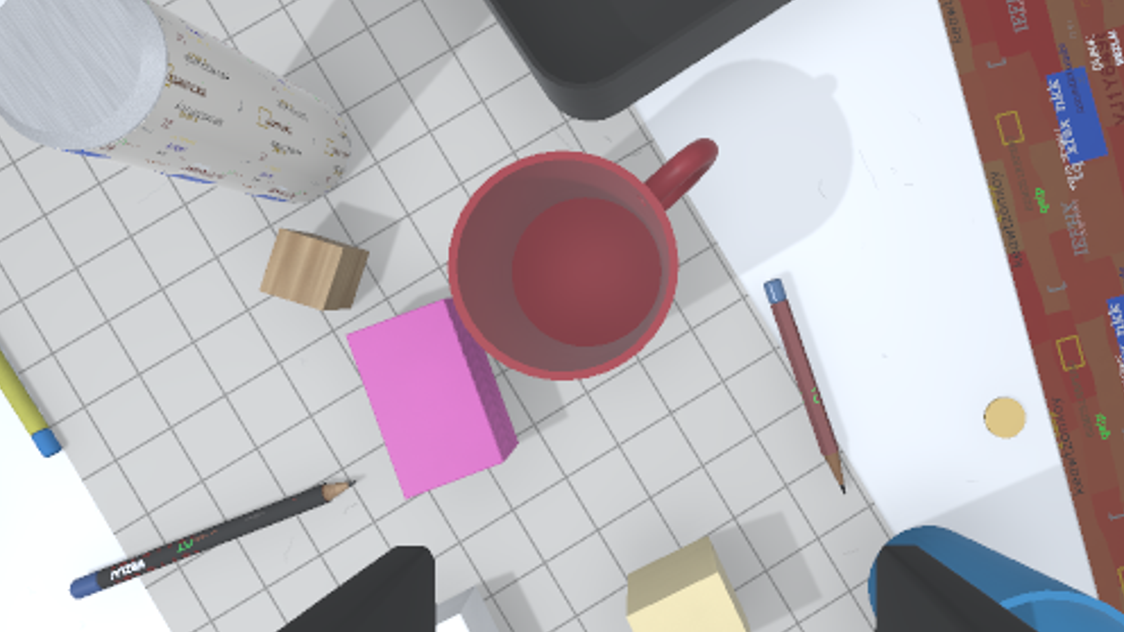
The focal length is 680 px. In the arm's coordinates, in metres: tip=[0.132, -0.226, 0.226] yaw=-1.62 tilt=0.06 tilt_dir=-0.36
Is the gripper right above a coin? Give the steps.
Coin: at (1005, 417)
Going straight down, the gripper lands at: (645, 379)
Error right in the image ≈ 0.175 m
Error up in the image ≈ -0.020 m
Image right, in the arm's axes = (cos(yaw), sin(yaw)) = (cos(-1.62), sin(-1.62)) = (-0.049, -0.999)
Image up, in the arm's axes = (-sin(yaw), cos(yaw)) = (0.999, -0.049)
Move = error right · image right + error up · image up = 0.175 · (-0.049, -0.999) + (-0.020) · (0.999, -0.049) = (-0.029, -0.174) m
Goal = tip + move = (0.132, -0.226) + (-0.029, -0.174) = (0.103, -0.400) m
Distance to move = √((-0.029)² + (-0.174)²) = 0.176 m
Lined up (within 0.02 m)? 0.176 ≥ 0.02, so no
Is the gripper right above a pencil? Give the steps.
Pencil: at (805, 377)
Going straight down, the gripper lands at: (645, 379)
Error right in the image ≈ 0.076 m
Error up in the image ≈ 0.002 m
Image right, in the arm's axes = (cos(yaw), sin(yaw)) = (cos(-1.62), sin(-1.62)) = (-0.049, -0.999)
Image up, in the arm's axes = (-sin(yaw), cos(yaw)) = (0.999, -0.049)
Move = error right · image right + error up · image up = 0.076 · (-0.049, -0.999) + 0.002 · (0.999, -0.049) = (-0.002, -0.076) m
Goal = tip + move = (0.132, -0.226) + (-0.002, -0.076) = (0.130, -0.302) m
Distance to move = √((-0.002)² + (-0.076)²) = 0.076 m
Lined up (within 0.02 m)? 0.076 ≥ 0.02, so no
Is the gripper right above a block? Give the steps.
Block: at (433, 397)
Going straight down, the gripper lands at: (645, 379)
Error right in the image ≈ -0.092 m
Error up in the image ≈ -0.003 m
Image right, in the arm's axes = (cos(yaw), sin(yaw)) = (cos(-1.62), sin(-1.62)) = (-0.049, -0.999)
Image up, in the arm's axes = (-sin(yaw), cos(yaw)) = (0.999, -0.049)
Move = error right · image right + error up · image up = -0.092 · (-0.049, -0.999) + (-0.003) · (0.999, -0.049) = (0.002, 0.092) m
Goal = tip + move = (0.132, -0.226) + (0.002, 0.092) = (0.134, -0.134) m
Distance to move = √(0.002² + 0.092²) = 0.092 m
Lined up (within 0.02 m)? 0.092 ≥ 0.02, so no
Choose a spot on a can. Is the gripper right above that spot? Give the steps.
Can: at (155, 91)
Going straight down, the gripper lands at: (645, 379)
Error right in the image ≈ -0.144 m
Error up in the image ≈ 0.102 m
Image right, in the arm's axes = (cos(yaw), sin(yaw)) = (cos(-1.62), sin(-1.62)) = (-0.049, -0.999)
Image up, in the arm's axes = (-sin(yaw), cos(yaw)) = (0.999, -0.049)
Move = error right · image right + error up · image up = -0.144 · (-0.049, -0.999) + 0.102 · (0.999, -0.049) = (0.109, 0.139) m
Goal = tip + move = (0.132, -0.226) + (0.109, 0.139) = (0.241, -0.087) m
Distance to move = √(0.109² + 0.139²) = 0.177 m
Lined up (within 0.02 m)? 0.177 ≥ 0.02, so no
